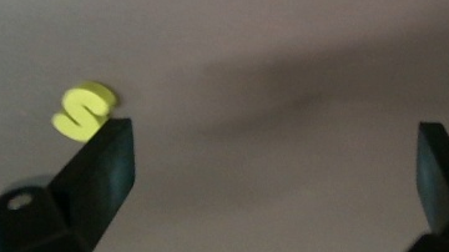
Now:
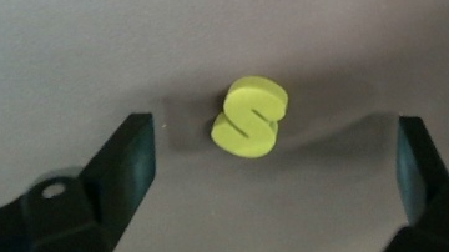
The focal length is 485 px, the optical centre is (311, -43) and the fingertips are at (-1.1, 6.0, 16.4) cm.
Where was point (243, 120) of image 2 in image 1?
[76, 113]
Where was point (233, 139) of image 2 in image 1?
[70, 126]
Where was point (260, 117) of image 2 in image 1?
[88, 111]
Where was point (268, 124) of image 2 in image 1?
[93, 116]
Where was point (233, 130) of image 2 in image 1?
[69, 120]
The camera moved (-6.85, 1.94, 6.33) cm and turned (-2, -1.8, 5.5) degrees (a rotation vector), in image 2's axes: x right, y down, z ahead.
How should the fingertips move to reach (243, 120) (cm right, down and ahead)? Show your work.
Match in image 1: (76, 113)
Lens distortion: small
Corrected for the turn = (76, 113) rotated by (2, 1.8, -5.5) degrees = (112, 113)
Parallax in x = 112 − 243 = -131 px
Pixels from centre = 112 − 311 = -199 px
Depth = (focal length × move right − pixels from centre × move ahead) / parallax = (485 × (-6.85) − (-199) × 6.33) / (-131) = (-3322.25 − (-1259.67)) / (-131) = -2062.58 / (-131) = 15.7 cm
Right of the camera = (x − centre x) × depth / focal length = (243 − 311) × 15.7 / 485 = -2.2 cm
Down from the camera = (y − centre y) × depth / focal length = (120 − (-43)) × 15.7 / 485 = 5.3 cm
From the fingertips = (right, down, depth) − fingertips = (-2.2, 5.3, 15.7) − (-1.1, 6.0, 16.4) = (-1.1, -0.7, -0.7) cm
Between the fingers? yes
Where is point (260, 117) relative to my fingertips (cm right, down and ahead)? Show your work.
Match in image 1: (88, 111)
Lens distortion: small
Corrected for the turn = (88, 111) rotated by (2, 1.8, -5.5) degrees = (123, 110)
Parallax in x = 123 − 260 = -137 px
Pixels from centre = 123 − 311 = -188 px
Depth = (focal length × move right − pixels from centre × move ahead) / parallax = (485 × (-6.85) − (-188) × 6.33) / (-137) = (-3322.25 − (-1190.04)) / (-137) = -2132.21 / (-137) = 15.6 cm
Right of the camera = (x − centre x) × depth / focal length = (260 − 311) × 15.6 / 485 = -1.6 cm
Down from the camera = (y − centre y) × depth / focal length = (117 − (-43)) × 15.6 / 485 = 5.1 cm
From the fingertips = (right, down, depth) − fingertips = (-1.6, 5.1, 15.6) − (-1.1, 6.0, 16.4) = (-0.5, -0.9, -0.8) cm
Between the fingers? yes
